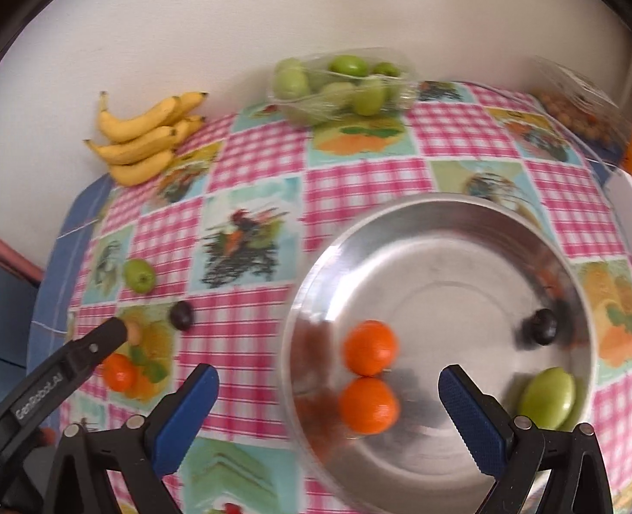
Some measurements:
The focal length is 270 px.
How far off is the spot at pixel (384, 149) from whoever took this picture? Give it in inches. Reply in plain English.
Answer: The camera is 10.3 inches from the spot at pixel (384, 149).
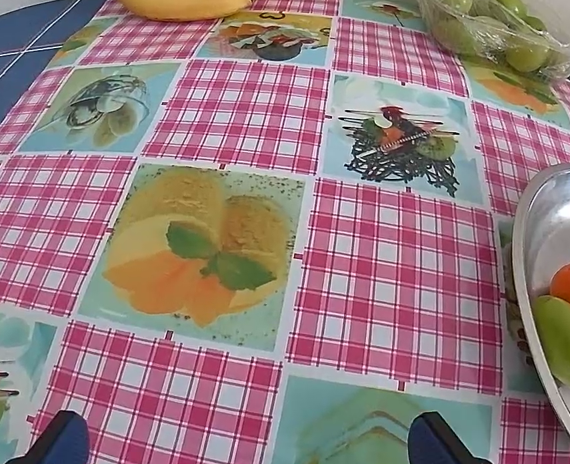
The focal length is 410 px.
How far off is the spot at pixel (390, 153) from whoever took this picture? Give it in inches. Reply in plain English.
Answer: The camera is 11.2 inches from the spot at pixel (390, 153).
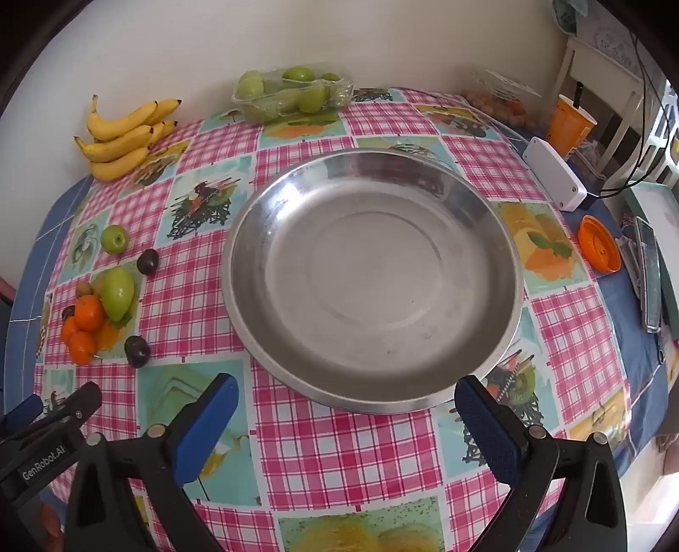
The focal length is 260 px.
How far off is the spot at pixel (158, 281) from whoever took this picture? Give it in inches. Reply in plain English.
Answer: The camera is 8.4 inches from the spot at pixel (158, 281).
